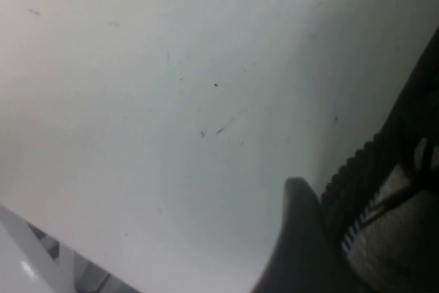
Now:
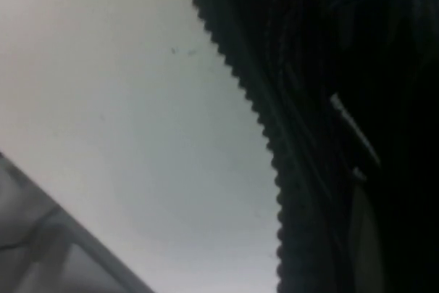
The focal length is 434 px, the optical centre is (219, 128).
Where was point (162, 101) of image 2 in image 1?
[206, 180]
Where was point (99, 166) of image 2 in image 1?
[169, 252]
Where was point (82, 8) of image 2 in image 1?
[114, 114]
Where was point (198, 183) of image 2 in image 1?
[262, 252]
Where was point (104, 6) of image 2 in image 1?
[132, 107]
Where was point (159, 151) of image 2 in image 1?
[218, 228]
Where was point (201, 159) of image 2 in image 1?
[259, 228]
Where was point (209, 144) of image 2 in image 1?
[262, 212]
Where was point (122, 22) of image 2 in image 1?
[150, 118]
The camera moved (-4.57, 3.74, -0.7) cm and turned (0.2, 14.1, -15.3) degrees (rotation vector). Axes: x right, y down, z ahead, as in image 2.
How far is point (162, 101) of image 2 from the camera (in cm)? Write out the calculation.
Same point in image 1: (206, 180)
Lens distortion: small
With the camera's turn undone = (206, 180) rotated by (-0.2, -14.1, 15.3) degrees = (83, 164)
Parallax in x = 83 - 162 = -79 px
Pixels from centre = 83 - 219 = -136 px
Depth = (focal length * move right - pixels from centre * move ahead) / parallax = (434 * (-4.57) - (-136) * (-0.7)) / (-79) = (-1983.38 - 95.2) / (-79) = -2078.58 / (-79) = 26.3 cm
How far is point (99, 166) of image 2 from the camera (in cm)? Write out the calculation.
Same point in image 1: (169, 252)
Lens distortion: small
With the camera's turn undone = (169, 252) rotated by (-0.2, -14.1, 15.3) degrees = (22, 229)
Parallax in x = 22 - 99 = -77 px
Pixels from centre = 22 - 219 = -197 px
Depth = (focal length * move right - pixels from centre * move ahead) / parallax = (434 * (-4.57) - (-197) * (-0.7)) / (-77) = (-1983.38 - 137.9) / (-77) = -2121.28 / (-77) = 27.5 cm
